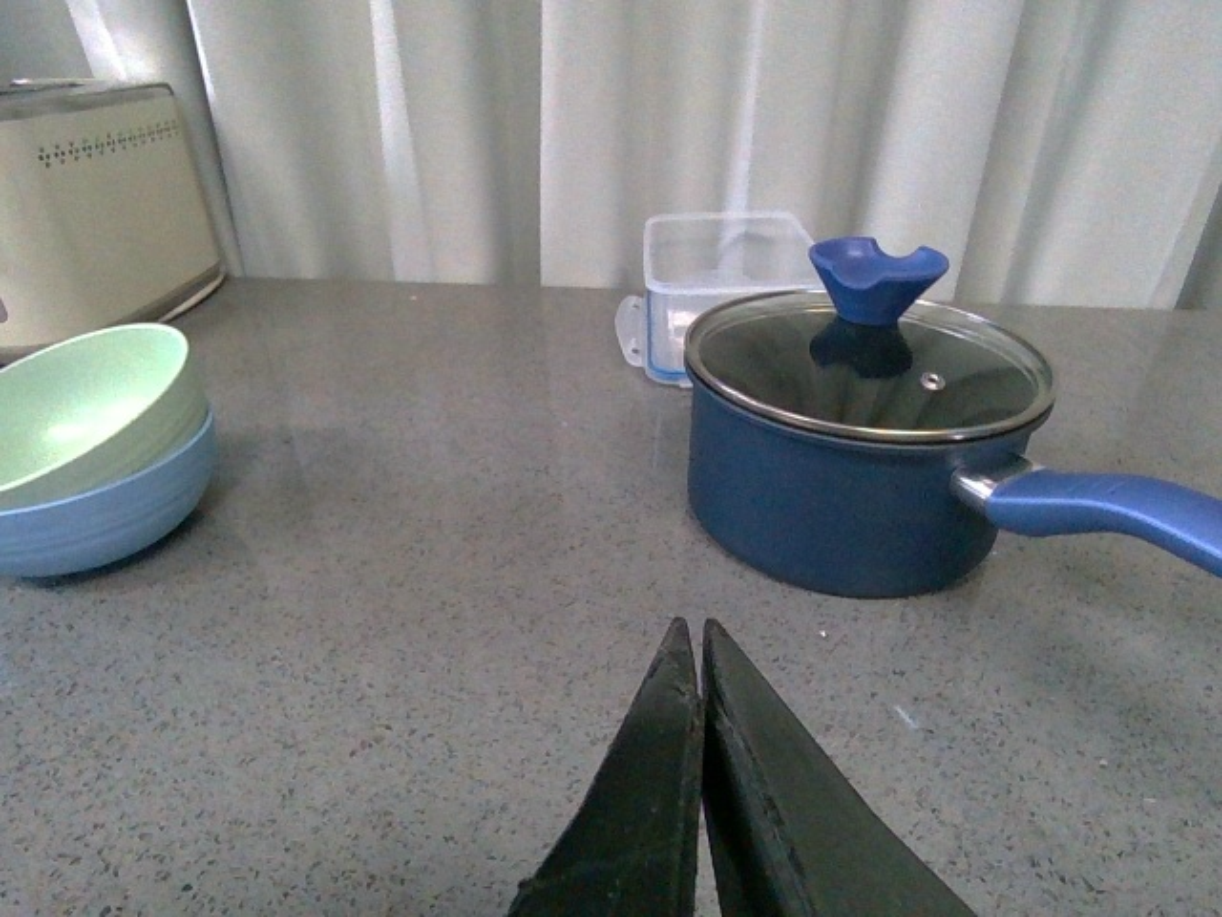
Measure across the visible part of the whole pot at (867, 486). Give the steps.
Actual size ~ 14.4 cm
Opposite edges: (938, 252), (960, 576)
Size in pixels = sqrt((960 - 938)**2 + (576 - 252)**2) = 325 px
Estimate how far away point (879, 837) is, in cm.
6.4
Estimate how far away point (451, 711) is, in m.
0.287
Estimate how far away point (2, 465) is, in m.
0.377
